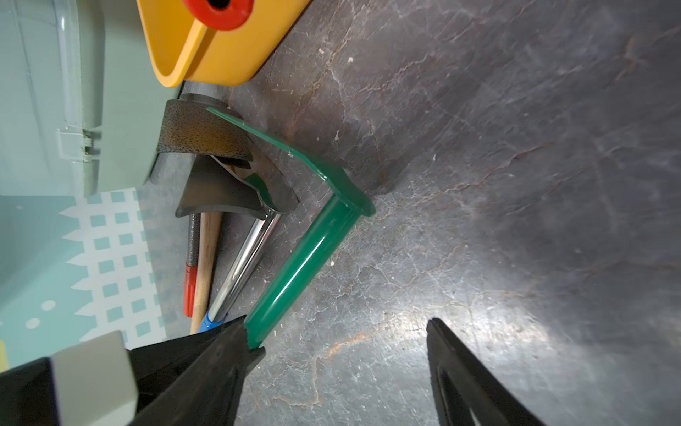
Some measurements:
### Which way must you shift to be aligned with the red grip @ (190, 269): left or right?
Left

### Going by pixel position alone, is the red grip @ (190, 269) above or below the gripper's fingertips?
Above

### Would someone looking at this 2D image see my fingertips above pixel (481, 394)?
Yes

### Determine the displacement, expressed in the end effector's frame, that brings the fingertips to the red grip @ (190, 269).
8.8 inches left, then 6.2 inches down, then 8.7 inches forward

